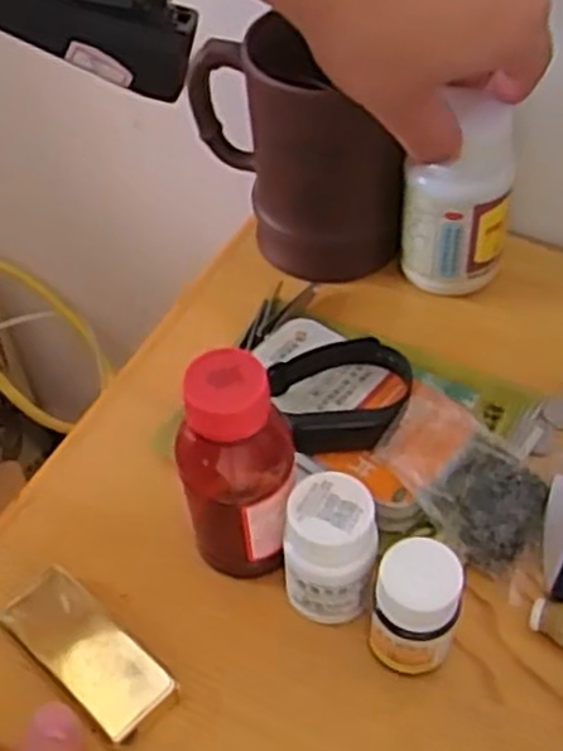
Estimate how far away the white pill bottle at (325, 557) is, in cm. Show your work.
Endpoints: (330, 471), (330, 625)
Actual size ≈ 5.9 cm
Size in pixels = 625 − 471 = 154 px
Focal length ≈ 910 px
Distance = focal length × actual size ÷ size in pixels = 910 × 5.9 ÷ 154 = 34.9 cm
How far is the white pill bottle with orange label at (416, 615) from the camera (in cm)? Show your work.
Endpoints: (426, 537), (406, 675)
Actual size ≈ 5.1 cm
Size in pixels = √((426 − 406)² + (675 − 537)²) = 139 px
Distance = focal length × actual size ÷ size in pixels = 910 × 5.1 ÷ 139 = 33.4 cm
